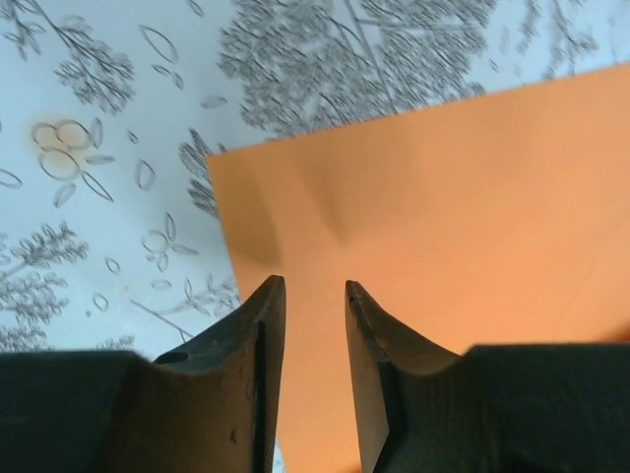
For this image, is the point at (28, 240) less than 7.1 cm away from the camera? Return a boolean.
False
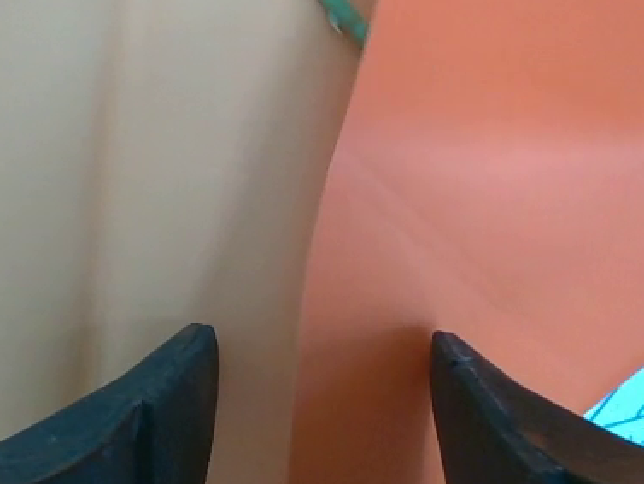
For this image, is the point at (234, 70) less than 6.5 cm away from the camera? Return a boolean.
False
